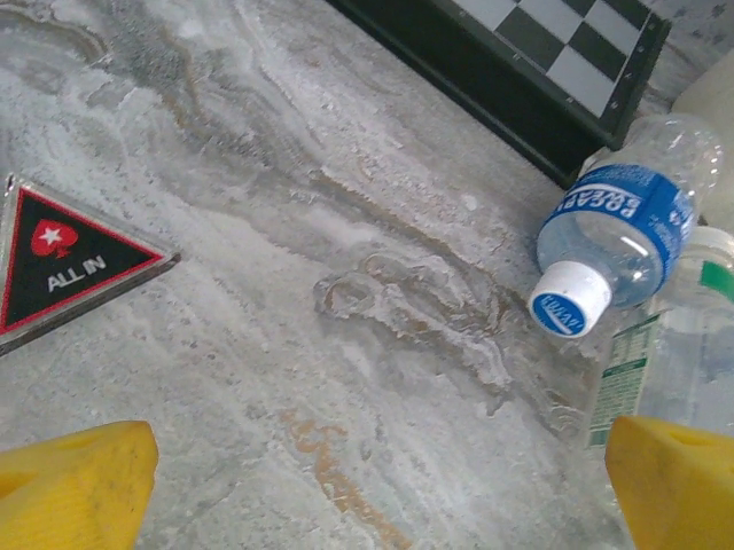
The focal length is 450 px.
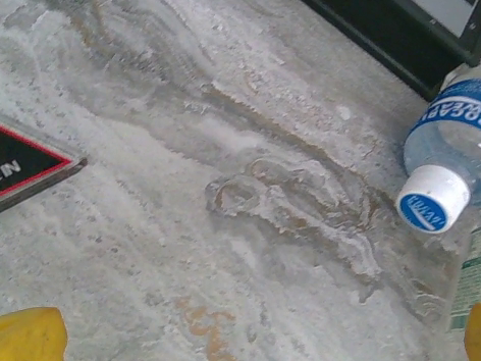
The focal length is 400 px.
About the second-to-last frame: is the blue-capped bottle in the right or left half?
right
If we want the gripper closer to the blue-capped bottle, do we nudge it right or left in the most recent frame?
right
